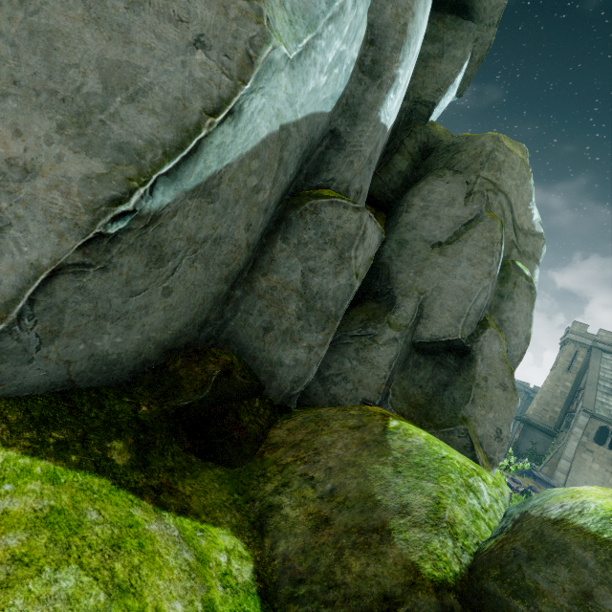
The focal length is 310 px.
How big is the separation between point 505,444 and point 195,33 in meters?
7.36

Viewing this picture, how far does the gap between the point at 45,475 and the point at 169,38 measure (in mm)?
3434

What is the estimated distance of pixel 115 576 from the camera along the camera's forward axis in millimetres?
1812

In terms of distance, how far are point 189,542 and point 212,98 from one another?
360cm

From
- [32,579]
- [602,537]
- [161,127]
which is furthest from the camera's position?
[161,127]

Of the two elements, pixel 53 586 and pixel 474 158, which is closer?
pixel 53 586

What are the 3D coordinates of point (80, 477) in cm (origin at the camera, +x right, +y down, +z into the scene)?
(-165, 126, 225)

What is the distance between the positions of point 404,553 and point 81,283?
3.33 metres

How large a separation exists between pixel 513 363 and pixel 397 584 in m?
5.73

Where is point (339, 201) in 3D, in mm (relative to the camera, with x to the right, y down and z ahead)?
(543, -1675, 4895)

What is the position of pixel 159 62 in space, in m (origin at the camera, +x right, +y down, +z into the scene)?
(-1.19, -1.97, 2.47)

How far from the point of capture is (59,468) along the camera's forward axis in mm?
2213

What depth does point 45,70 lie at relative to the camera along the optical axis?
90.3 inches

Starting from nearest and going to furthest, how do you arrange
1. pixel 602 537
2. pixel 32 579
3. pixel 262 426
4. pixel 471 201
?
1. pixel 32 579
2. pixel 602 537
3. pixel 262 426
4. pixel 471 201

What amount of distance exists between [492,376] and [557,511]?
408 centimetres

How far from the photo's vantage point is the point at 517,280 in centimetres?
675

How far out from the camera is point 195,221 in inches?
122

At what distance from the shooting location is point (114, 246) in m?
2.53

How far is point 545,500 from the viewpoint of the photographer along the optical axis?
252 centimetres

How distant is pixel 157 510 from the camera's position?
2.40 m

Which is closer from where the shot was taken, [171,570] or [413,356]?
[171,570]

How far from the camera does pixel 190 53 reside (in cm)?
254

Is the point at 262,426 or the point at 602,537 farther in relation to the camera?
the point at 262,426
